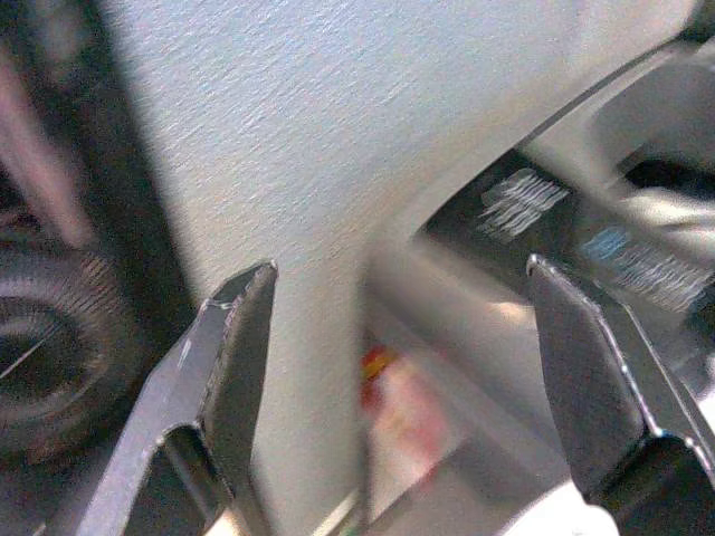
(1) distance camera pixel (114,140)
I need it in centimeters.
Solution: 25.7 cm
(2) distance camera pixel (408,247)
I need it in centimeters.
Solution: 24.8 cm
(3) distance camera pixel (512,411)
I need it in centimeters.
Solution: 21.9 cm
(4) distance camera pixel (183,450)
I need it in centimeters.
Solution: 6.7 cm
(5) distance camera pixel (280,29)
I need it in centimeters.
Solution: 29.9 cm
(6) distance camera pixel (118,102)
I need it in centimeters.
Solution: 24.6 cm
